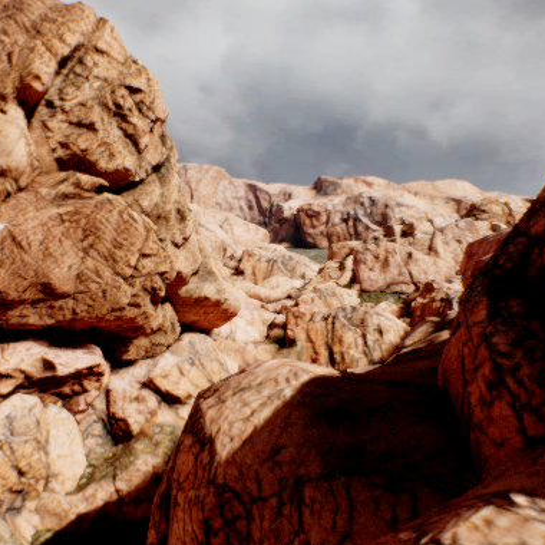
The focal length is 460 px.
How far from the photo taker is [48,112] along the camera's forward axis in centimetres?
3102

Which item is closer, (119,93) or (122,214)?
(122,214)

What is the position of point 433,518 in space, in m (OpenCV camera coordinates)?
(2.54, 3.90, 7.28)

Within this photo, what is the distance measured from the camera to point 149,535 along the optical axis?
17.1 metres

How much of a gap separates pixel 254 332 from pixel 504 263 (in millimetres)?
37981

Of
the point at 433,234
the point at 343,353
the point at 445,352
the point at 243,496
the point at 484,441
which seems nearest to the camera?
the point at 484,441

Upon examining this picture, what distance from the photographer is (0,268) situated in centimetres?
2580

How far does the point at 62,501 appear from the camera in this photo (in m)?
27.9

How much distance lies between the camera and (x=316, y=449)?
12795mm

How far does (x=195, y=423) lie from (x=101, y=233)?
17175 mm

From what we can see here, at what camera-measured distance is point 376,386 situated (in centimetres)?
1612

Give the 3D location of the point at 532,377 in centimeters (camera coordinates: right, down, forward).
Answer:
(500, 204, 891)

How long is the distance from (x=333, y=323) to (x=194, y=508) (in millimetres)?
32315

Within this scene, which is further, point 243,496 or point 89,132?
point 89,132

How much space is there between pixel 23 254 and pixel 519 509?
27152 mm

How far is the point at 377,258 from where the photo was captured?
191ft

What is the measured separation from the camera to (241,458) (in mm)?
13531

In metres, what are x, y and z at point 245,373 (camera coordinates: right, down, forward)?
(-1.16, 4.37, 19.70)

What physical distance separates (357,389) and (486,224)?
57870 mm

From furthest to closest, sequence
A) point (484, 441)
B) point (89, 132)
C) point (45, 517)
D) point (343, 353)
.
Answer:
point (343, 353) → point (89, 132) → point (45, 517) → point (484, 441)

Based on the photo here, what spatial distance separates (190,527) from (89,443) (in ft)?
73.6

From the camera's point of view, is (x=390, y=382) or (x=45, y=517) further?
(x=45, y=517)

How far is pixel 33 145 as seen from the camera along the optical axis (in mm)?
28863
